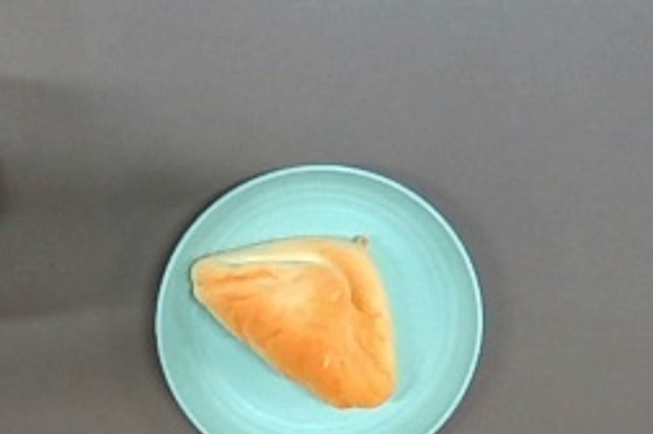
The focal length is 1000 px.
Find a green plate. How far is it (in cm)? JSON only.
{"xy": [274, 427], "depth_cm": 63.1}
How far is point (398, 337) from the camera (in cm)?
62.4
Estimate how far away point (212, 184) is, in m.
0.612
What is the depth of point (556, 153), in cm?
61.4
